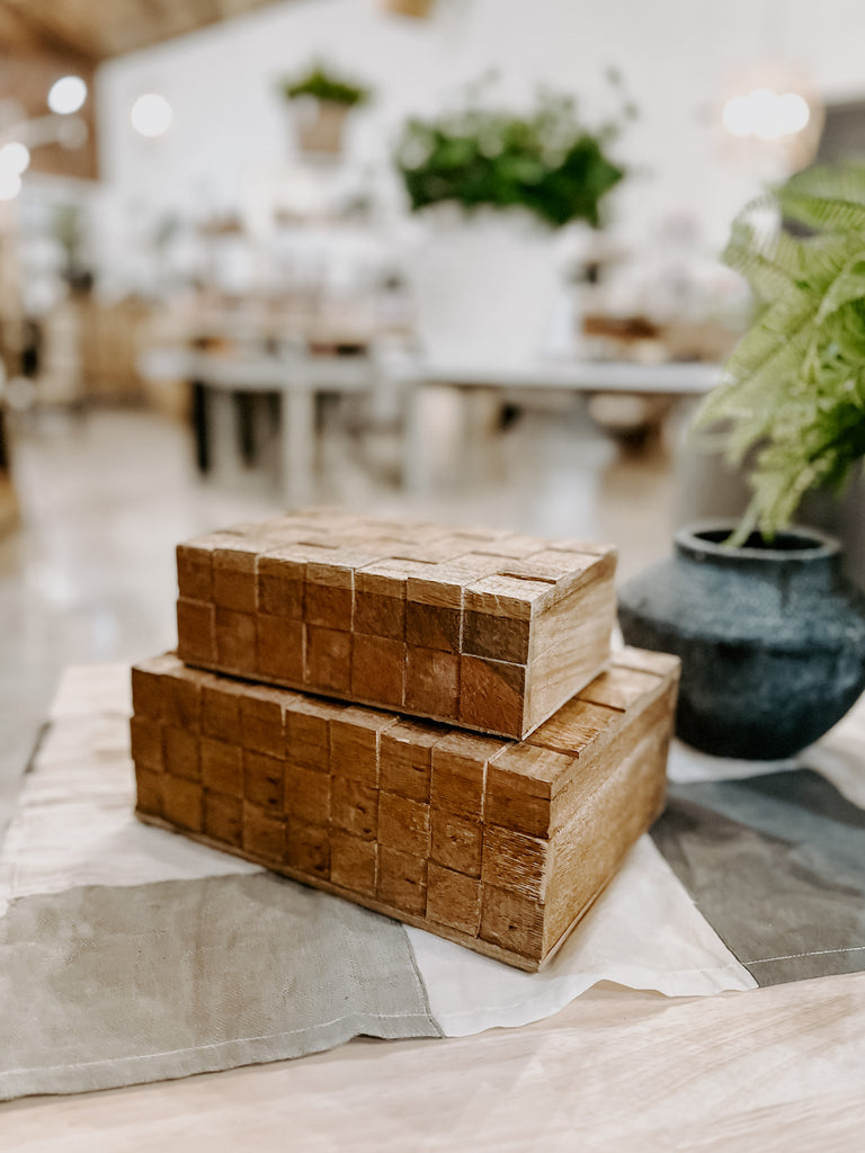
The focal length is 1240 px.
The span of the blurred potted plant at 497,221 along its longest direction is 0.57 m.
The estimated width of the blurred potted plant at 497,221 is 0.39 m.
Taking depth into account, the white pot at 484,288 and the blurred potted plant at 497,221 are 0.15 m apart.
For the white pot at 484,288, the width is 0.31 m.
